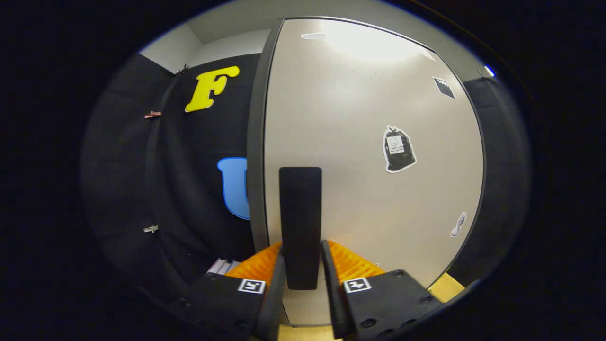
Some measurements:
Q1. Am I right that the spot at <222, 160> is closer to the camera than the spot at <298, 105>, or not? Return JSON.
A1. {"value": false}

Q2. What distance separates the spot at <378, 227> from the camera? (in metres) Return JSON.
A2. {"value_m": 0.149}

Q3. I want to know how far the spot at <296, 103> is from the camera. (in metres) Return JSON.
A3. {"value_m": 0.135}

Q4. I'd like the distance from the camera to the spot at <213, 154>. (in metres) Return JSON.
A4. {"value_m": 0.549}

